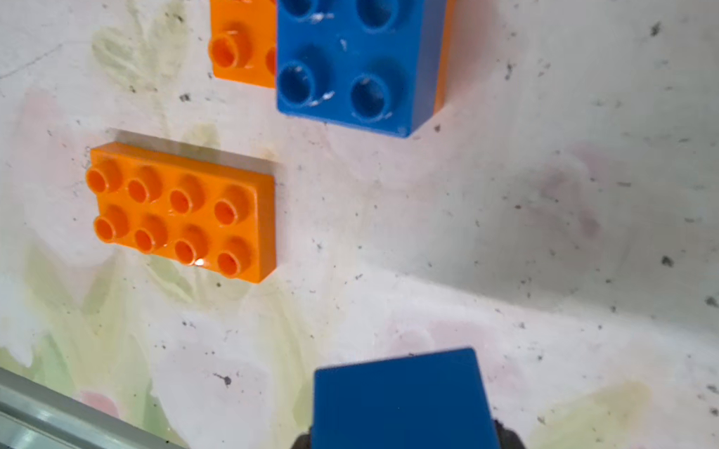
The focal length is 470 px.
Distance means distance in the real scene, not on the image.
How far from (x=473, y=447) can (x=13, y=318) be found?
235 millimetres

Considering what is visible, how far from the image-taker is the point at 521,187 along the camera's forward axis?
120mm

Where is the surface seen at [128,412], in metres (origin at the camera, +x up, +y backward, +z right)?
(-0.077, -0.227, -0.101)

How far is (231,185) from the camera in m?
0.145

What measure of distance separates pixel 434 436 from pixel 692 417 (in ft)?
0.294

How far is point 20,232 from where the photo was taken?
210 millimetres

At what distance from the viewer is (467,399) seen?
86mm

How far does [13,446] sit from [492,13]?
31.6 centimetres

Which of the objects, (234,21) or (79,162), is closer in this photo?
(234,21)

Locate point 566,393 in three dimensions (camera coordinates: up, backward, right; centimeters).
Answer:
(-4.6, -13.7, 6.1)

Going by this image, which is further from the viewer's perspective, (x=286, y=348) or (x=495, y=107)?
(x=286, y=348)

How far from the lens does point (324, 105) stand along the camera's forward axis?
0.101 metres

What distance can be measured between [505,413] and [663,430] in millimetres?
44

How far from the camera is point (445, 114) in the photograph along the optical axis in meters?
0.121

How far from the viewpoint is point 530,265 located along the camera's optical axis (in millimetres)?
127

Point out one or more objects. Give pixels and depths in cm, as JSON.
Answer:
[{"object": "blue square brick", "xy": [404, 412], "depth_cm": 8.6}, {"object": "loose long orange brick", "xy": [185, 216], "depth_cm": 15.7}]

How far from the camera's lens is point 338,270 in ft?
0.503

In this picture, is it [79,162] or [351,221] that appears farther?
[79,162]
